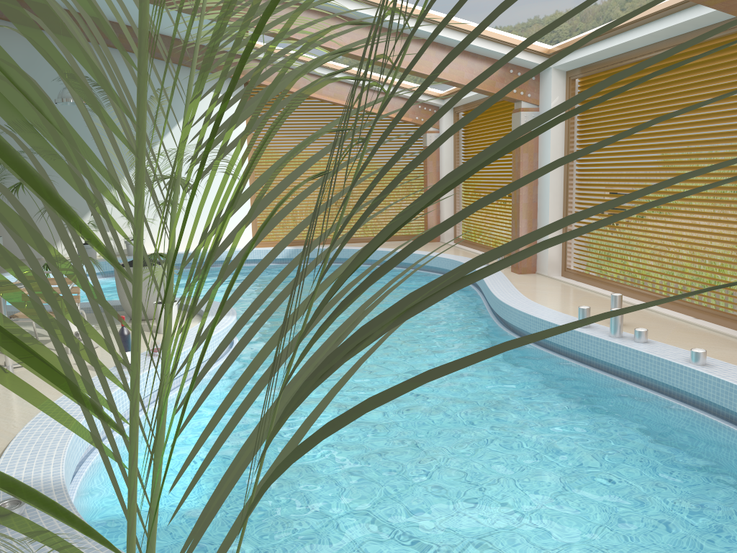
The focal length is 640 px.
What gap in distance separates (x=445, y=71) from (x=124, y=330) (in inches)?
242

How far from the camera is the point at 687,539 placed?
128 inches

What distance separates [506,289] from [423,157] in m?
8.24

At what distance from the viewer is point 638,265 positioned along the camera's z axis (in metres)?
16.6

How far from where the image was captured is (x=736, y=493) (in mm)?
3694

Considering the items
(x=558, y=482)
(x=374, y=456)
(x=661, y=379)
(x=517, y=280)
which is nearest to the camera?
(x=558, y=482)

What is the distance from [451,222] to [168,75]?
47.7ft

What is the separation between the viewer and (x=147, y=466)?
167 inches

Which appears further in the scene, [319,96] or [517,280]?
[319,96]

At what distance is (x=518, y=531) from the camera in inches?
133

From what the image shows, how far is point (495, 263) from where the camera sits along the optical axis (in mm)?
234

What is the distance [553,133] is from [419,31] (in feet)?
8.01

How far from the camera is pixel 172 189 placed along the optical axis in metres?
0.33

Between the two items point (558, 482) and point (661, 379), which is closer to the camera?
point (558, 482)

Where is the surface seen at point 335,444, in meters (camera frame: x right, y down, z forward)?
(-0.24, 1.19, 4.50)

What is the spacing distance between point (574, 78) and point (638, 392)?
5.31 meters

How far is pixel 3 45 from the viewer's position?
12.8 meters

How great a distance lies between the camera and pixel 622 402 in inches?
204

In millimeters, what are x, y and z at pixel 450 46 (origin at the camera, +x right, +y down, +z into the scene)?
(1183, -3331, 9245)

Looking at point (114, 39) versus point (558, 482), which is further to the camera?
point (558, 482)

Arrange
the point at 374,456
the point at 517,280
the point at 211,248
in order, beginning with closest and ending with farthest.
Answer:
the point at 211,248 → the point at 374,456 → the point at 517,280

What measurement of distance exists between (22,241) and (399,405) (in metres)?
4.67

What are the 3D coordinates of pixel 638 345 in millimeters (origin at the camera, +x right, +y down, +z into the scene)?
(2366, 602, 5588)
